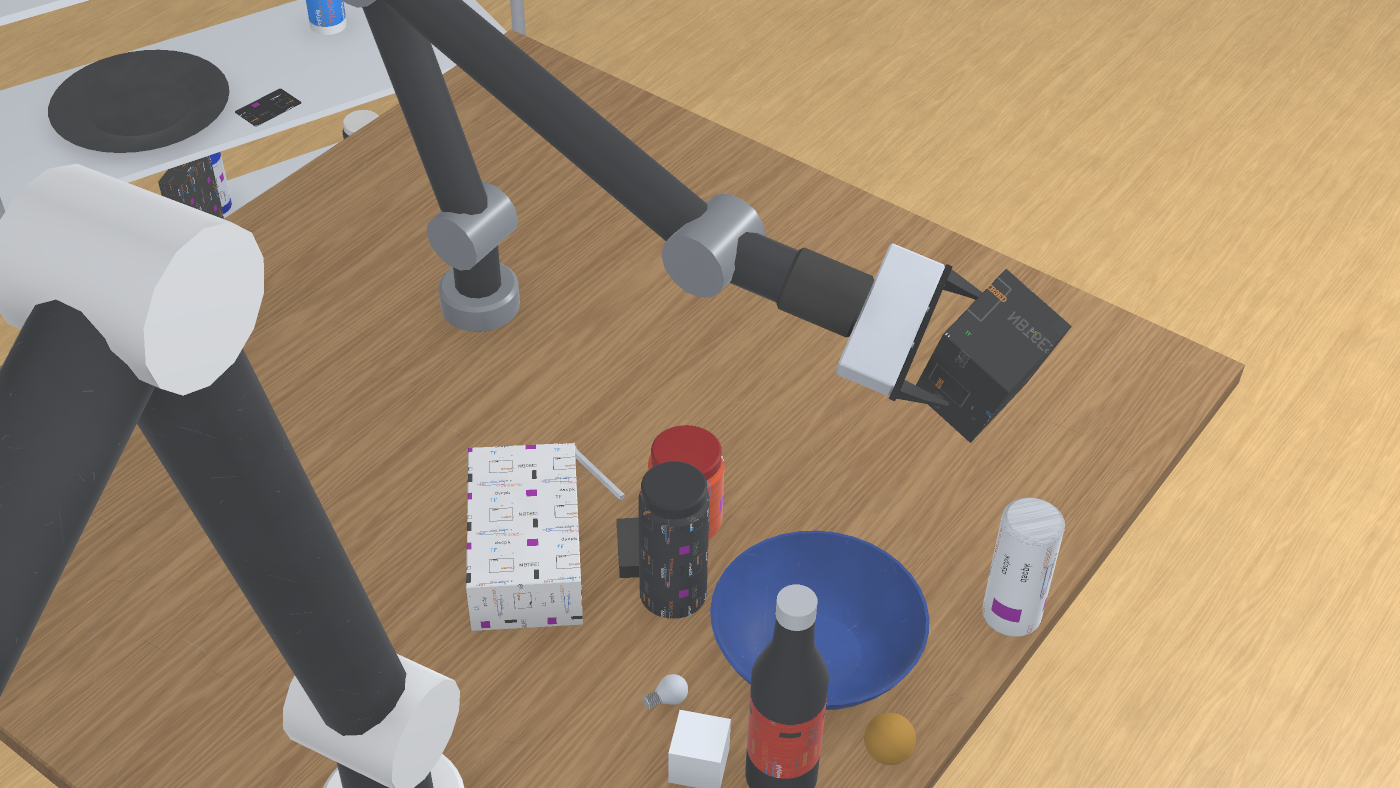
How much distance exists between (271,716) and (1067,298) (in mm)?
935

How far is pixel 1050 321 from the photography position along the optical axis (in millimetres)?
1375

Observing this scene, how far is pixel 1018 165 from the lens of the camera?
9.940 feet

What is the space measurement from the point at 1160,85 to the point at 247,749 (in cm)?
233.4

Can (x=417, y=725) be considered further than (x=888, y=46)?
No

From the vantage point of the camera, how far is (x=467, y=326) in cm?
179.0

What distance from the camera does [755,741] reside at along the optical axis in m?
1.363

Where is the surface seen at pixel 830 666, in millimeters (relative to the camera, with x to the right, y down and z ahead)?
(114, 238, 1499)

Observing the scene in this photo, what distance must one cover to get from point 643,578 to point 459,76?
0.863m

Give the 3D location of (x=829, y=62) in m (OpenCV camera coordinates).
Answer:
(0.244, -0.626, 3.246)

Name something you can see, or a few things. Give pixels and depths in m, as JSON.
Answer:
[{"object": "bowl", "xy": [851, 613], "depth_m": 1.537}, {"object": "bottle", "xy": [788, 698], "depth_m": 1.304}]

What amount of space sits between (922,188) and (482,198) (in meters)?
1.406

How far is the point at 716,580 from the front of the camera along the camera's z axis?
1570 mm

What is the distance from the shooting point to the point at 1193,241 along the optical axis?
2890mm

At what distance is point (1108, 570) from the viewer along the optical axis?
7.814 feet

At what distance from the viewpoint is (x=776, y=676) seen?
4.264ft

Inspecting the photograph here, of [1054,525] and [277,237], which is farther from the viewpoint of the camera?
[277,237]

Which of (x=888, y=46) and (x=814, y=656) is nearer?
(x=814, y=656)
